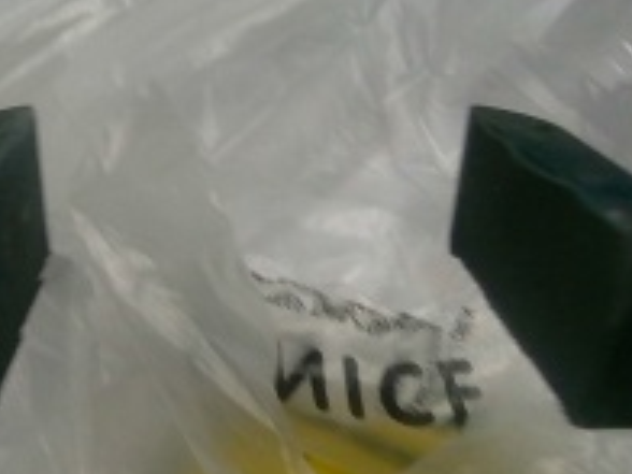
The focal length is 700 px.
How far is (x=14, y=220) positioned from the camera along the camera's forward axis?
9.0 cm

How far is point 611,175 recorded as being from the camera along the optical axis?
0.318 ft

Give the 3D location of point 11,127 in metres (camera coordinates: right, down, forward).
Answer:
(-0.044, -0.016, 0.096)

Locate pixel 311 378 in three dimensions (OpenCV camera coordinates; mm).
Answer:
(-2, 32, 161)

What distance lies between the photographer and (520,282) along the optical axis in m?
0.104

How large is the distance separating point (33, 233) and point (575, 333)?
0.075m

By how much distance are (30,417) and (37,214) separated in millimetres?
87

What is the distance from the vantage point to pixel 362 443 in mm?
160

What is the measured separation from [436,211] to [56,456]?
13.7 centimetres

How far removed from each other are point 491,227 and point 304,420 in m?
0.071

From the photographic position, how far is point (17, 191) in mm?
92

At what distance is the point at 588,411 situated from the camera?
0.093m

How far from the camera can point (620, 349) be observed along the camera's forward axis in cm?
8.8

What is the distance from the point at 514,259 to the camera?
0.346 ft

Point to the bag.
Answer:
(259,59)
